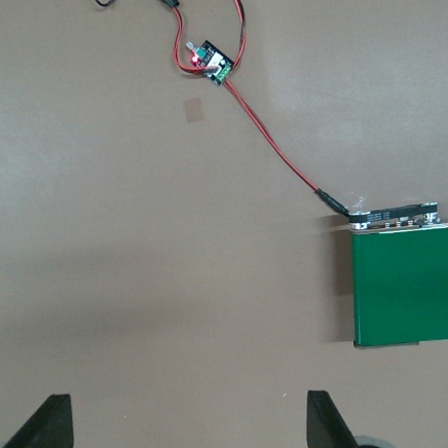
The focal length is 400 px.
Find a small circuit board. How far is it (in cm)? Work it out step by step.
Pixel: (208, 56)
Edges: (187, 43), (227, 75)
Size in pixels = √((227 − 187)² + (75 − 43)²) = 51 px
Physical size ≈ 6.7 cm
Depth = focal length × physical size ÷ size in pixels = 400 × 6.7 ÷ 51 = 52.5 cm
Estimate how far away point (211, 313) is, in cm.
58.8
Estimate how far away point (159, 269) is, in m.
0.58
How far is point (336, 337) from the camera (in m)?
0.59
